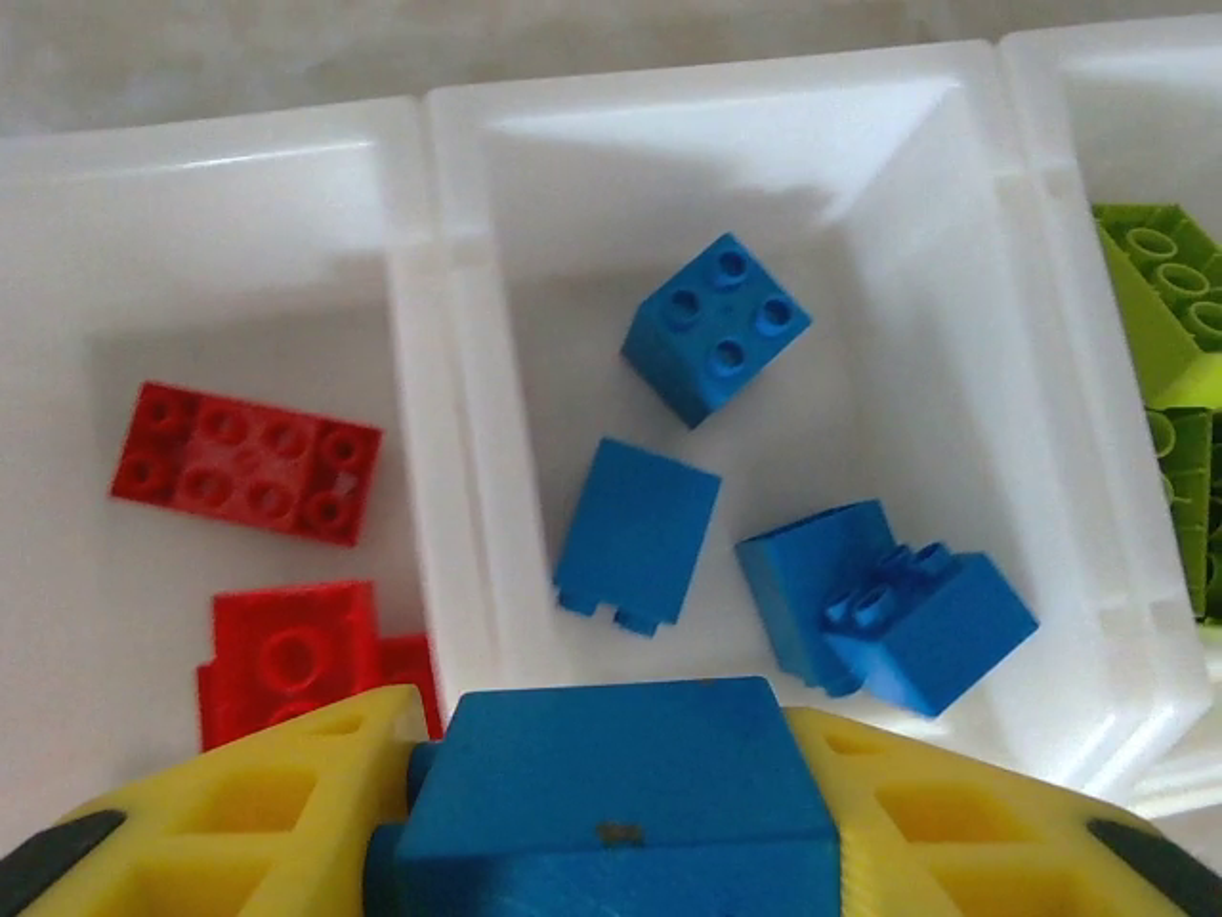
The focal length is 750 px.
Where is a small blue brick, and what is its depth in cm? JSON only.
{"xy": [936, 616], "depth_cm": 15.4}
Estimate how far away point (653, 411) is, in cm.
21.9
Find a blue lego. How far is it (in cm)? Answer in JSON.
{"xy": [718, 319], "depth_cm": 18.4}
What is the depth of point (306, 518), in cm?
18.9
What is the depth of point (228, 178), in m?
0.149
